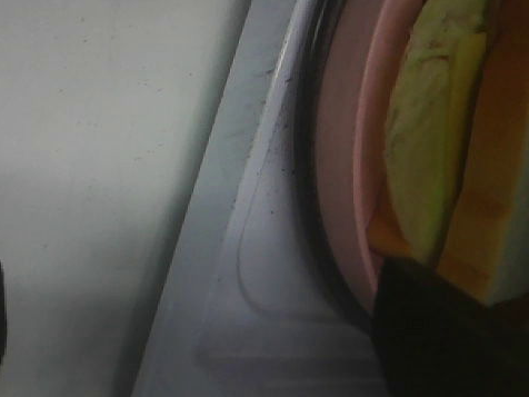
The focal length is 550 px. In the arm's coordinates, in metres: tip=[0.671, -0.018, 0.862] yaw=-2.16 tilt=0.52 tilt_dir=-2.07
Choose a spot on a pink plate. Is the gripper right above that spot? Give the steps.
Pink plate: at (382, 7)
Spot straight below the gripper: (34, 151)
Offset right in the picture: about 0.091 m
Offset up in the picture: about 0.058 m
Picture right, in the arm's axes = (cos(yaw), sin(yaw)) = (cos(-2.16), sin(-2.16)) = (-0.556, -0.831)
Picture up, in the arm's axes = (-sin(yaw), cos(yaw)) = (0.831, -0.556)
Move = offset right * picture right + offset up * picture up = 0.091 * (-0.556, -0.831) + 0.058 * (0.831, -0.556) = (-0.002, -0.108) m
Target = tip + move = (0.671, -0.018) + (-0.002, -0.108) = (0.669, -0.126) m
Length of the move = sqrt((-0.002)^2 + (-0.108)^2) = 0.108 m
Lined up (within 0.02 m)? 0.108 >= 0.02, so no
